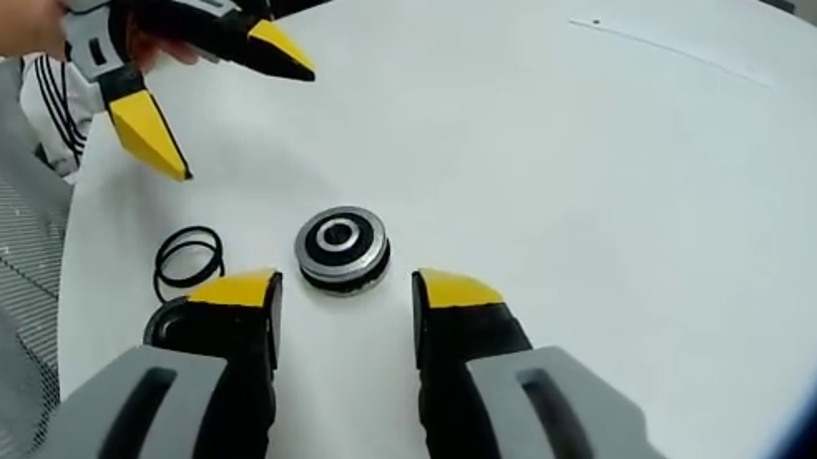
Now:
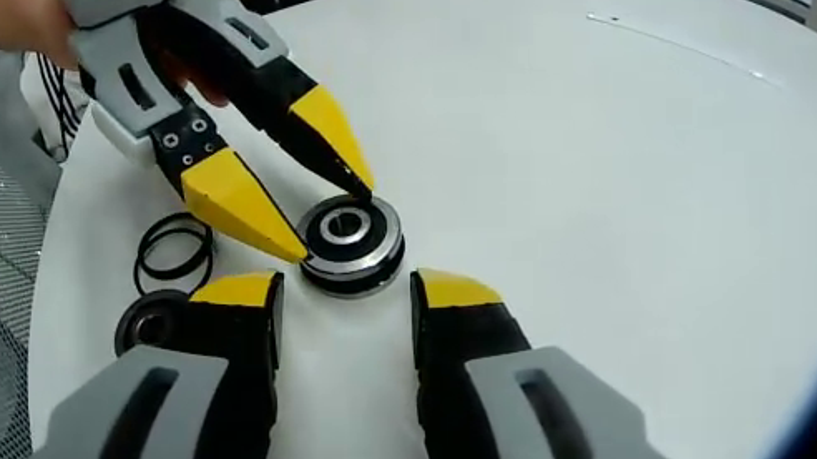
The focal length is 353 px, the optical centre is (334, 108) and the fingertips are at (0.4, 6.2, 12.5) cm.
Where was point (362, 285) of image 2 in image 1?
[354, 285]
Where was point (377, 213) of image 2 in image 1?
[365, 223]
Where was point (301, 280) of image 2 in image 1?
[300, 281]
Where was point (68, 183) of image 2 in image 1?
[81, 198]
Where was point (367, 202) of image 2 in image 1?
[357, 213]
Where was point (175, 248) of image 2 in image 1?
[190, 259]
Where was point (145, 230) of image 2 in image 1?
[161, 242]
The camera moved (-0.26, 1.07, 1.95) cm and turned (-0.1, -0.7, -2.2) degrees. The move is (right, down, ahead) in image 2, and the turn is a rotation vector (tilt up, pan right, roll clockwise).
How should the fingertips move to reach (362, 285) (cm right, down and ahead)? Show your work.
Same point in image 1: (354, 285)
Lens distortion: too large to triangulate
Depth by eye ≈ 11.6 cm
Right of the camera ≈ 1.0 cm
Down from the camera ≈ 6.4 cm
Offset = (right, down, depth) - fingertips = (1.0, 6.4, 11.6) - (0.4, 6.2, 12.5) = (0.6, 0.2, -0.9) cm
Is that point where the fingertips would close? yes
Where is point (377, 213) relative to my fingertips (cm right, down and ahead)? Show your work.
Same point in image 1: (365, 223)
Lens distortion: small
Corrected for the turn = (365, 223) rotated by (0.1, 0.7, 2.2) degrees = (365, 224)
Shift in x = 365 - 377 = -12 px
Pixels from centre = 365 - 334 = 31 px
Depth = (focal length * move right - pixels from centre * move ahead) / shift = (353 * (-0.26) - 31 * 1.95) / (-12) = (-91.78 - 60.45) / (-12) = -152.23 / (-12) = 12.7 cm
Right of the camera = (x - centre x) * depth / focal length = (377 - 334) * 12.7 / 353 = 1.5 cm
Down from the camera = (y - centre y) * depth / focal length = (213 - 108) * 12.7 / 353 = 3.8 cm
Offset = (right, down, depth) - fingertips = (1.5, 3.8, 12.7) - (0.4, 6.2, 12.5) = (1.1, -2.4, 0.2) cm
Is that point where the fingertips would close? no
